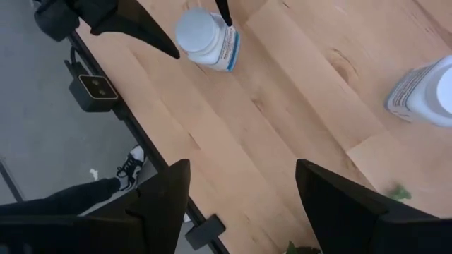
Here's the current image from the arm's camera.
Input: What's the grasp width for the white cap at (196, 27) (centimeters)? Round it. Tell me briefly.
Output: The span of the white cap at (196, 27) from edge to edge is 4 cm.
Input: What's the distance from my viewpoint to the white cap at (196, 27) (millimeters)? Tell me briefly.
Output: The estimated depth of the white cap at (196, 27) from the camera is 206 mm.
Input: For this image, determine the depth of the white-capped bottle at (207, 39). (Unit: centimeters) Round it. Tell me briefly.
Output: Along the camera's viewing axis, the white-capped bottle at (207, 39) is 21 cm out.
